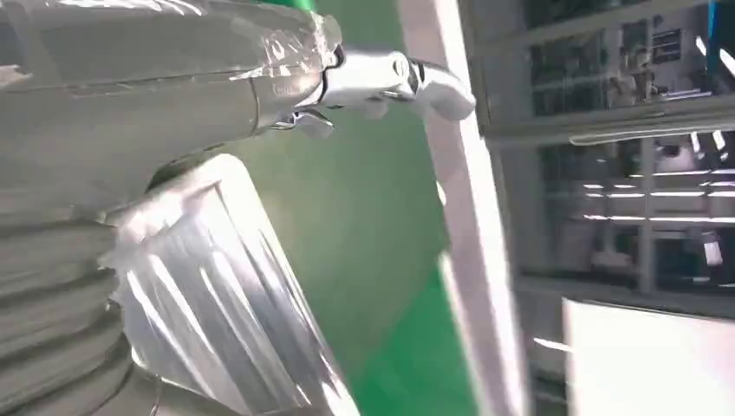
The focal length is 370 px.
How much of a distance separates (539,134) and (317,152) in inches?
84.30

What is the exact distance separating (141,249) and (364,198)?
343 millimetres

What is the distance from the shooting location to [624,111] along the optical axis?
2.027 metres

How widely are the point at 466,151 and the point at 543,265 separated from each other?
1.110 m

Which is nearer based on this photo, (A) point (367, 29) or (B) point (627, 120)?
(A) point (367, 29)

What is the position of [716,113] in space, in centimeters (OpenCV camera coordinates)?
(170.6, -47.8, 182.7)

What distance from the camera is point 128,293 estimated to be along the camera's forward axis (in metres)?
0.245

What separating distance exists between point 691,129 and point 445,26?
4.538ft

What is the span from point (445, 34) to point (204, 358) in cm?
213.1

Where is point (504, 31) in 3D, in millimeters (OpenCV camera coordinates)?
(767, -1043, 2154)

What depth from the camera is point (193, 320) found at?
28.3 cm

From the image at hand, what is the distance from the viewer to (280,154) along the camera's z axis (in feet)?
1.385

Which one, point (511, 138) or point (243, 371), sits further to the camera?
point (511, 138)

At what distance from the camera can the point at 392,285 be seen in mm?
630

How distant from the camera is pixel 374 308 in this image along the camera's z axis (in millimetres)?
589

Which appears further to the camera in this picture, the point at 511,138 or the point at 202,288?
the point at 511,138

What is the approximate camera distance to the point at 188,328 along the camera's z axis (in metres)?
0.280

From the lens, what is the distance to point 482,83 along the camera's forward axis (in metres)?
2.313

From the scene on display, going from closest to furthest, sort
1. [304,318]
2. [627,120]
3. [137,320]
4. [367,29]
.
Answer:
[137,320] → [304,318] → [367,29] → [627,120]

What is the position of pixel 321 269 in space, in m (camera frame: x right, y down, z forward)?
(-0.067, 0.078, 0.483)

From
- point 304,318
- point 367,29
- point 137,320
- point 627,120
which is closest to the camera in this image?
point 137,320

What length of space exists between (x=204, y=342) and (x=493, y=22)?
236.8 cm

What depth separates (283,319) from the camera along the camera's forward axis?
1.125 feet
